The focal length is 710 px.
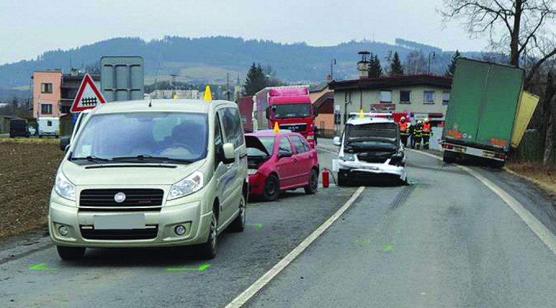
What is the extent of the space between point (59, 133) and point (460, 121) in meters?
56.3

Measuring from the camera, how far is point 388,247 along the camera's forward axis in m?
9.88

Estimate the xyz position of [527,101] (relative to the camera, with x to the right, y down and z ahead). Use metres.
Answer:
(10.28, -2.17, 29.08)

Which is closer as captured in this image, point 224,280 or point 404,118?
point 224,280

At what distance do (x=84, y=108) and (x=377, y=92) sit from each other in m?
65.6

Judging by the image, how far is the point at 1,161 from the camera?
2930 centimetres

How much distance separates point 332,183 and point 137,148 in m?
13.5

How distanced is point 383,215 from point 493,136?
635 inches

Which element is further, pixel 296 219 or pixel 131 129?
pixel 296 219

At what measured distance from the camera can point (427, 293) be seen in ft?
23.4

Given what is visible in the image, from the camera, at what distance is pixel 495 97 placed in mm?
27875

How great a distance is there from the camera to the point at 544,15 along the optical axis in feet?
120

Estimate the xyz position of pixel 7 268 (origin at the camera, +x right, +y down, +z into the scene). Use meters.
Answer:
(-3.25, 1.37, 8.48)

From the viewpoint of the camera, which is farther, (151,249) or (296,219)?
(296,219)

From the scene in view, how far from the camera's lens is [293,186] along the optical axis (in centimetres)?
1728

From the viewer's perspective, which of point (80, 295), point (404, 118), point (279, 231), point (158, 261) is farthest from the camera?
point (404, 118)

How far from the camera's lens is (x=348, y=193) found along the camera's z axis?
18.2m

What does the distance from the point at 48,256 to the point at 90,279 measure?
177 centimetres

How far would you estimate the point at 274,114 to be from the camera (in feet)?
127

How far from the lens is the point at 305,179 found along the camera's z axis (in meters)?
17.9

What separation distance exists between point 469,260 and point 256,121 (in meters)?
40.0

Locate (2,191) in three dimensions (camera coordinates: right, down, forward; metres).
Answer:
(-6.57, 0.89, 16.86)

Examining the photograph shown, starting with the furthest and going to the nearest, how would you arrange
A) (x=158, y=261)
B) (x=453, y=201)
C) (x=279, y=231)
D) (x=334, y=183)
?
(x=334, y=183) > (x=453, y=201) > (x=279, y=231) > (x=158, y=261)
